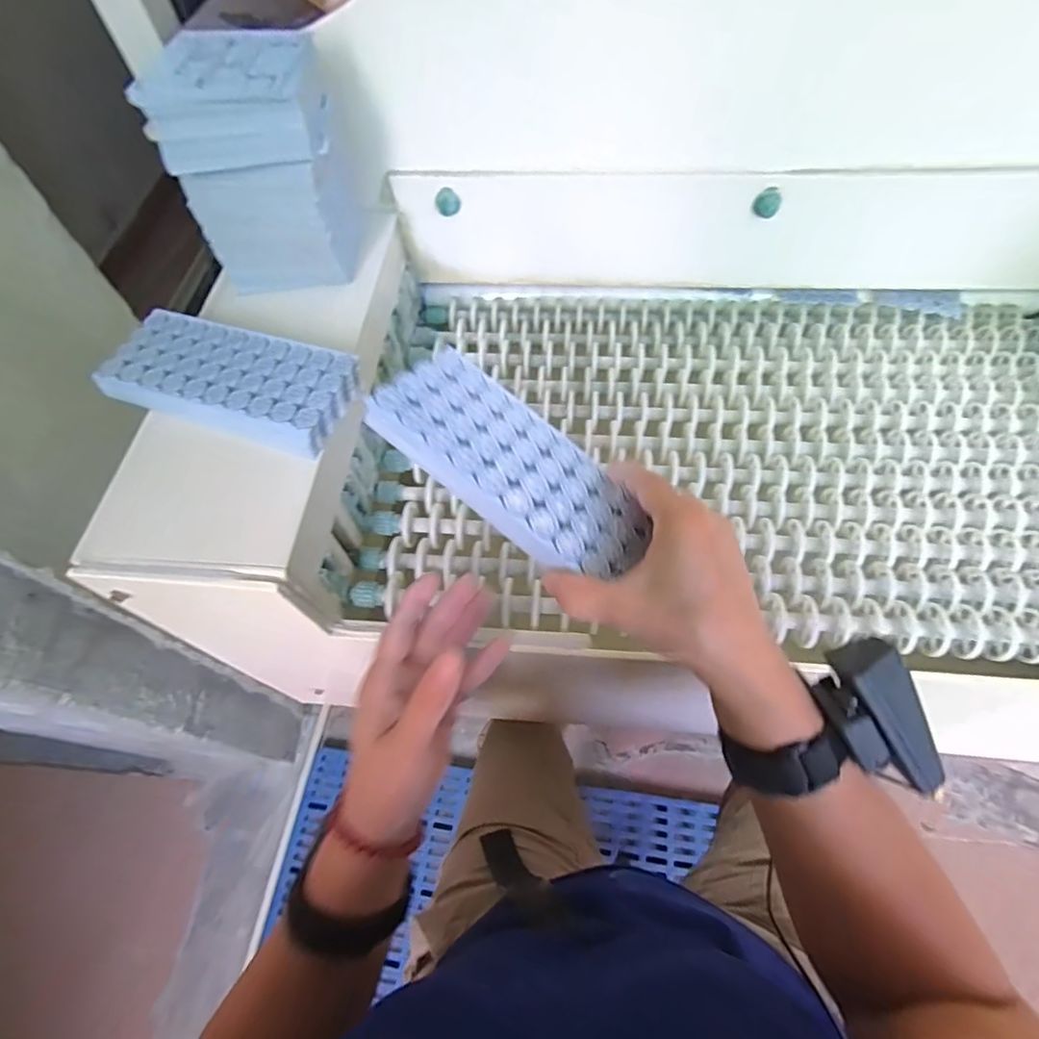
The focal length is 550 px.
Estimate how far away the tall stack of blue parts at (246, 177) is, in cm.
44.0
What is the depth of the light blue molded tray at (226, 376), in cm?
42.6
